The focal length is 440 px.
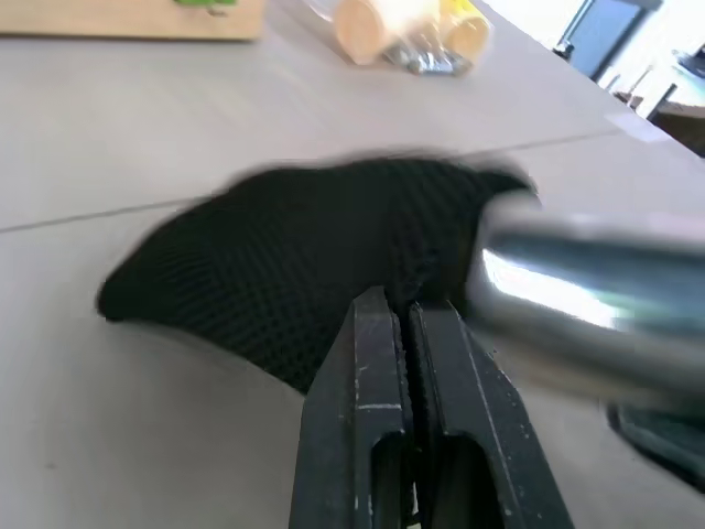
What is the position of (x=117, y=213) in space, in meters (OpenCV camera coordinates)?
(-0.106, -0.024, 0.195)

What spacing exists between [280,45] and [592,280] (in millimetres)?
346

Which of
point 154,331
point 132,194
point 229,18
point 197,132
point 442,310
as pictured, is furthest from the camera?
point 229,18

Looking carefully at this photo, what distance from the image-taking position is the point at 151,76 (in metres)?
0.269

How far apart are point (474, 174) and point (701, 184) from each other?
508 mm

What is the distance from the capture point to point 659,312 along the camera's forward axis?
0.081 meters

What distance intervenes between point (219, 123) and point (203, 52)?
8.6 centimetres

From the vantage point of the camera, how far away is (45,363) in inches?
5.74

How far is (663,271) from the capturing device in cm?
8.2

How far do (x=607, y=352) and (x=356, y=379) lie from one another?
0.181ft

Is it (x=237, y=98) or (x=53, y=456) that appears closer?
(x=53, y=456)

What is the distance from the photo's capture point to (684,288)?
80mm

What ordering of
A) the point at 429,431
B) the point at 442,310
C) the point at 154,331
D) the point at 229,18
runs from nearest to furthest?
the point at 429,431
the point at 442,310
the point at 154,331
the point at 229,18

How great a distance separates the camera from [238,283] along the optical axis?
0.130 m

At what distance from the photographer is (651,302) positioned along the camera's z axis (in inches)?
3.21

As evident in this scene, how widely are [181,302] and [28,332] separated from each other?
0.195 feet

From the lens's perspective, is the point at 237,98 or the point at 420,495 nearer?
the point at 420,495

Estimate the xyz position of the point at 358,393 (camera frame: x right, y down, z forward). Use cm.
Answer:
(0.1, 1.8, 6.2)

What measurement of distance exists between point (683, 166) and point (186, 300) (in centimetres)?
56.7

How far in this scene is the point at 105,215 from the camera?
192 millimetres

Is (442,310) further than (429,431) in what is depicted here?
Yes

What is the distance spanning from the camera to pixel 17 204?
7.13 inches

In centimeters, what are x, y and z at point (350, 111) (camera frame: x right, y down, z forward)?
(-0.1, -11.5, 32.2)
